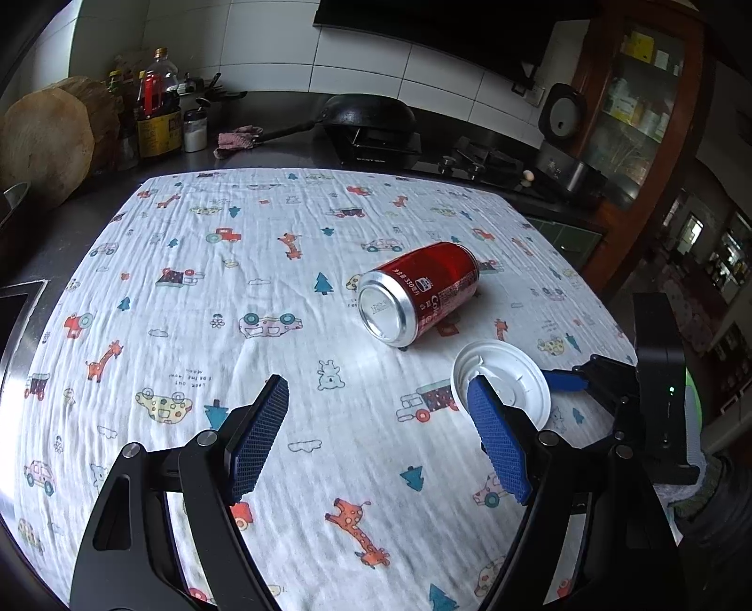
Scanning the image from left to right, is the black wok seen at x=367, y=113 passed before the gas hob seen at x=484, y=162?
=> yes
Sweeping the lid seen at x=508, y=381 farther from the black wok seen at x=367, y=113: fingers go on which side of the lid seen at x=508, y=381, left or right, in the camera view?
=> left
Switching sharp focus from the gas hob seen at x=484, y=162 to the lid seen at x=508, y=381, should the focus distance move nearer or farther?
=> nearer
